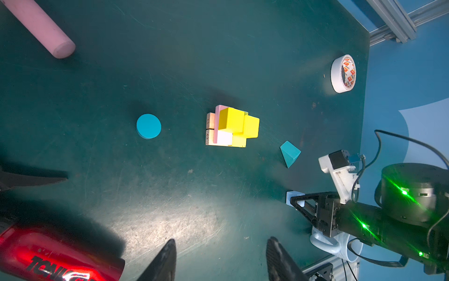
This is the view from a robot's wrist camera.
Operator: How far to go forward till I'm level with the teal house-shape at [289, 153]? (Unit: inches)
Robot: 10.3
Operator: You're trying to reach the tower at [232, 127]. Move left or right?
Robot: right
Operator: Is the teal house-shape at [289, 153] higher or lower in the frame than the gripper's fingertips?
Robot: Higher.
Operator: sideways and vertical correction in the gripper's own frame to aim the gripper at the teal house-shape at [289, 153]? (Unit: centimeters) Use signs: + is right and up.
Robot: [+16.1, -6.9]
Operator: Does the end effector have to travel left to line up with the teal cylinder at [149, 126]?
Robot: Yes.
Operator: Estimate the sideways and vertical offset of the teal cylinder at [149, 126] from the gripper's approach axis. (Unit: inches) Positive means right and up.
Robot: [-3.7, +1.1]
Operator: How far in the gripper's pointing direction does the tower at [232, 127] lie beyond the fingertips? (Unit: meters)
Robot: 0.168
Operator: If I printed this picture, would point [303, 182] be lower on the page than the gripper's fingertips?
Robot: No.
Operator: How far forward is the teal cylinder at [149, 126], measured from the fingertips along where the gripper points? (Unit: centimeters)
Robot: 14.3
